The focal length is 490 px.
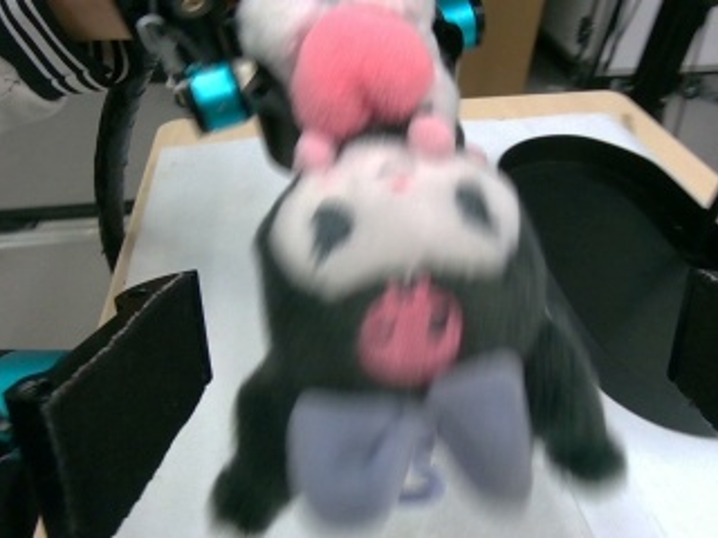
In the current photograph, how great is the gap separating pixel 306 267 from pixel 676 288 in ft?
1.221

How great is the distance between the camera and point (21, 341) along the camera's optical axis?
1.243m

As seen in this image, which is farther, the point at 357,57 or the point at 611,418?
the point at 611,418

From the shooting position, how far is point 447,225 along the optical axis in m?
0.079

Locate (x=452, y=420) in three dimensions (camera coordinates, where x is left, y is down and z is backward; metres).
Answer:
(-0.015, 0.024, -0.077)

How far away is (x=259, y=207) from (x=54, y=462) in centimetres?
38.7

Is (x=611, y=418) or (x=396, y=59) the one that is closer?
(x=396, y=59)

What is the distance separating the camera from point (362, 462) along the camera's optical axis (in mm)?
79

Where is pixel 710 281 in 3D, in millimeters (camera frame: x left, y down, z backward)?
(-63, 2, -84)

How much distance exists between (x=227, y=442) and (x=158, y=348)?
214 millimetres

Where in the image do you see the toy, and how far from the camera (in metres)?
(404, 314), 0.077 metres

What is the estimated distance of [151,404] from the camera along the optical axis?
0.086 meters

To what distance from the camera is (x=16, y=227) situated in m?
1.573

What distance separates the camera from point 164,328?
0.299 ft

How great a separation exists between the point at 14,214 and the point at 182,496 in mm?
1666

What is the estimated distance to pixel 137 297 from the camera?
9.1 centimetres

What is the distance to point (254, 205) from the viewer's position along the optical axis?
0.442 meters
